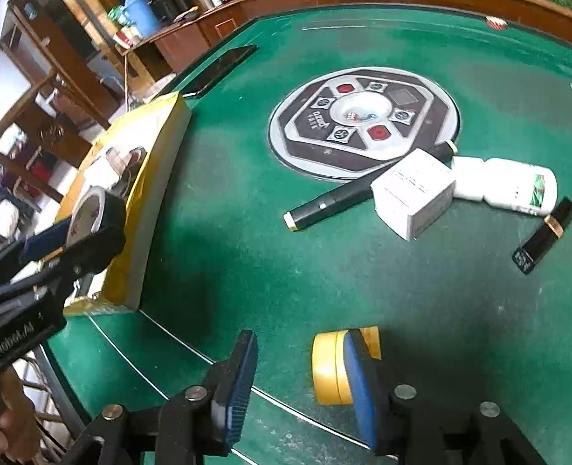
In three-dimensional space, how far apart are the round control panel @ (x=363, y=119) and the black lipstick @ (x=545, y=236) in centimeters? Roughly is fine.
=> 19 cm
Is the round control panel @ (x=363, y=119) or is the black pen @ (x=340, y=198) the farther one from the camera?
=> The round control panel
The spot at (x=292, y=374) is how far from the camera in centimeters? Roughly is fine.
=> 16 cm
Distance, the spot at (x=251, y=86) to the spot at (x=292, y=374) in centimeters? Roughly is fine.
=> 35 cm
Is the black lipstick @ (x=545, y=236) farther from the camera than the spot at (x=251, y=86), or is it the other way around?
=> The spot at (x=251, y=86)
How far do you reckon the white bottle @ (x=507, y=184) is from the black pen @ (x=340, y=198) in centimeters? Roughly is fine.
=> 12 cm
the camera and the white box @ (x=414, y=194) more than 9 cm apart? Write 1 for yes and 0 for no.
=> 1
